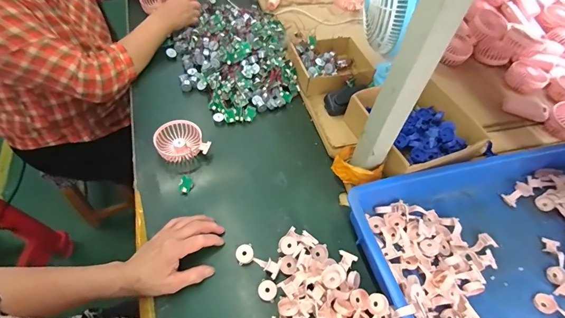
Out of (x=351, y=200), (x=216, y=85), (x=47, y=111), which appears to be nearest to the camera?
(x=351, y=200)

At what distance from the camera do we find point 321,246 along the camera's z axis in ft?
1.785

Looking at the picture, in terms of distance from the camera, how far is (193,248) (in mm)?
507

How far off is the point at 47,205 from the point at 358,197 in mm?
982

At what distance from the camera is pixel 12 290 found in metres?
0.390

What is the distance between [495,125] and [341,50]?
1.279ft

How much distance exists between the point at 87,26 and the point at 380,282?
3.115ft

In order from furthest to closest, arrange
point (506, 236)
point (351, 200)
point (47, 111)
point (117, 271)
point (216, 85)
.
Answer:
point (47, 111)
point (216, 85)
point (506, 236)
point (351, 200)
point (117, 271)

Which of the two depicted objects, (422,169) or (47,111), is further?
(47,111)

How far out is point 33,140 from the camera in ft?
2.727

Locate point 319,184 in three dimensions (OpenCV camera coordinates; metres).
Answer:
(0.070, 0.048, 0.632)

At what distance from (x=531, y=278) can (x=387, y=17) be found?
1.646 feet

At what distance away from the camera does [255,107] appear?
2.376 ft

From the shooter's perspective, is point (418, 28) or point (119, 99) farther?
point (119, 99)

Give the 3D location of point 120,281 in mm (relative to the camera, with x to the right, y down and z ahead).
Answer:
(-225, 170, 461)

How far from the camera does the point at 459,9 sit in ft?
1.209

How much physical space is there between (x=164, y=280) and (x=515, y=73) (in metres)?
0.900

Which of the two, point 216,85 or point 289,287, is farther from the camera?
point 216,85

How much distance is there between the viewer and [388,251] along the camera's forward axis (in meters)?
0.539

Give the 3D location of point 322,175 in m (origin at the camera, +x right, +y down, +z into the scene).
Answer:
(0.078, 0.031, 0.642)

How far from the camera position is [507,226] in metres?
0.611

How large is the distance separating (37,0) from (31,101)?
0.224 meters

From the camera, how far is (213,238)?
0.535m
